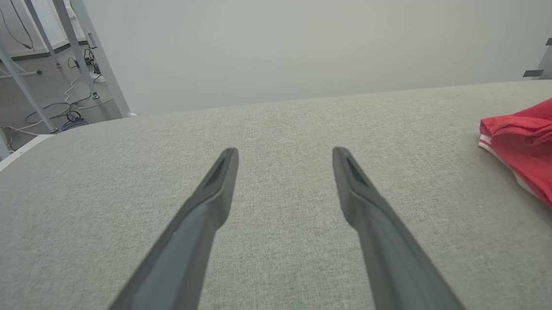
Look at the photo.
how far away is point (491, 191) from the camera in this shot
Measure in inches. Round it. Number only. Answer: 9
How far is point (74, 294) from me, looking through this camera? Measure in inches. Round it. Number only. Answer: 7
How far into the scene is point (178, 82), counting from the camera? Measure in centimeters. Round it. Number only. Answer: 61
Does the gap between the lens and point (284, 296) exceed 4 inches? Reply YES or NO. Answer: YES
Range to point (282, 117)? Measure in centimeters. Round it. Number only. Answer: 35
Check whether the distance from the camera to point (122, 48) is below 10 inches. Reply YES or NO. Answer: NO
